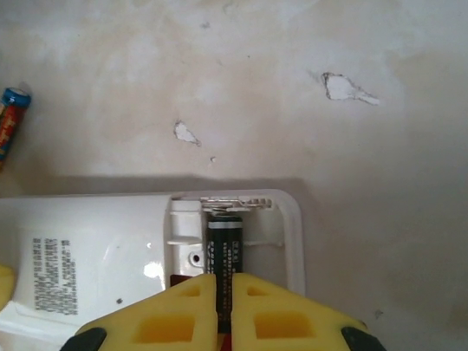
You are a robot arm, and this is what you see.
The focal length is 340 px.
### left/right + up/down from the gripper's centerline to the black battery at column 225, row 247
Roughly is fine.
right: 0 centimeters, up: 1 centimeter

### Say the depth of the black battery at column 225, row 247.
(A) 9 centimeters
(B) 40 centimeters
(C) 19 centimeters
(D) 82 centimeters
A

